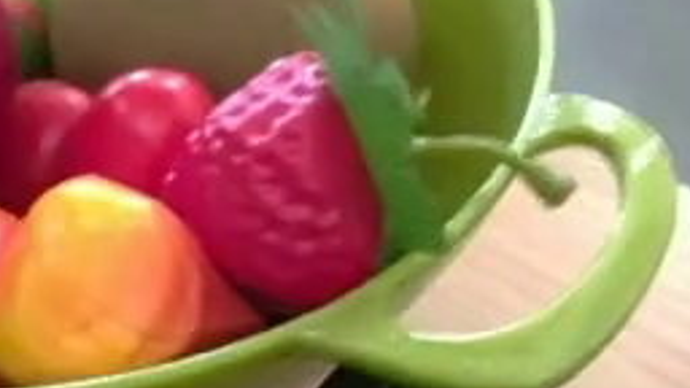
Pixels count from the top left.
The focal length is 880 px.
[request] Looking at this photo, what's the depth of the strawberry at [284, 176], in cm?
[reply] ~11.9 cm
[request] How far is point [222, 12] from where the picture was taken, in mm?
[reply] ~160 mm
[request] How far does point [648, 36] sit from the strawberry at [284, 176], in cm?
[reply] ~204.0 cm
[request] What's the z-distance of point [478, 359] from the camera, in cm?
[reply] ~9.2 cm
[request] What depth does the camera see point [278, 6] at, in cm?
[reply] ~15.7 cm
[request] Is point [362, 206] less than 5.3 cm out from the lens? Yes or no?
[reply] No
